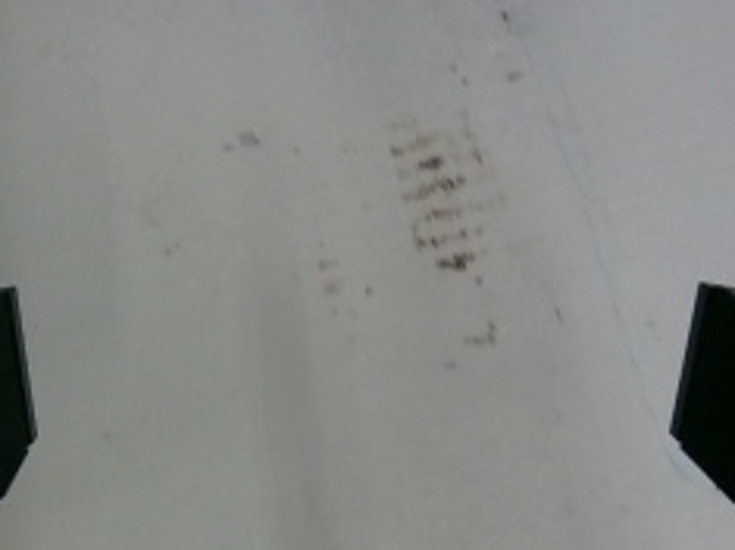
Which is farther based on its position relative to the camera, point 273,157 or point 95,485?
point 273,157

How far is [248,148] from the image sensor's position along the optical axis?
0.959 feet

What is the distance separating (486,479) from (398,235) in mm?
104

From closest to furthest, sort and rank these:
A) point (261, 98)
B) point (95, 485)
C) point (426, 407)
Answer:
point (95, 485)
point (426, 407)
point (261, 98)

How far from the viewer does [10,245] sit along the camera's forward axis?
0.868 ft

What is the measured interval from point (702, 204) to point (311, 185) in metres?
0.174

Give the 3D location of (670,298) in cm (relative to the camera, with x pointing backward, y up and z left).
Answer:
(-30.7, -1.0, -12.7)

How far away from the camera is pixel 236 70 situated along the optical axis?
0.300 metres

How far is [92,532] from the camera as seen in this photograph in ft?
0.799

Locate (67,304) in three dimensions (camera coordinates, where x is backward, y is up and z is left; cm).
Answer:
(-26.3, -1.2, 12.2)

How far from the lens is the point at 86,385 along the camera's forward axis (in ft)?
0.842

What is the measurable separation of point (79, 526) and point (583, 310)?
0.720 feet

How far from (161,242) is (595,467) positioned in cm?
19.7

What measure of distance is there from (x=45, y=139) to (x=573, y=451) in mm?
255

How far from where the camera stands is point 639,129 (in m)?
0.326

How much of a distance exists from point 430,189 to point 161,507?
6.75 inches

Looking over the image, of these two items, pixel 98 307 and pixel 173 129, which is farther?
pixel 173 129

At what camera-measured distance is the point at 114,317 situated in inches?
10.43

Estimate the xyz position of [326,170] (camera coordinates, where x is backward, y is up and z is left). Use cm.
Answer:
(-29.6, 4.6, 1.8)

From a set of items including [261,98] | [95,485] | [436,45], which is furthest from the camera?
[436,45]

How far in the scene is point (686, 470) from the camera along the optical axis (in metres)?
0.290

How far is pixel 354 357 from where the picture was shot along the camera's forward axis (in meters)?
0.278

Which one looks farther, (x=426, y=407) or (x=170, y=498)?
(x=426, y=407)
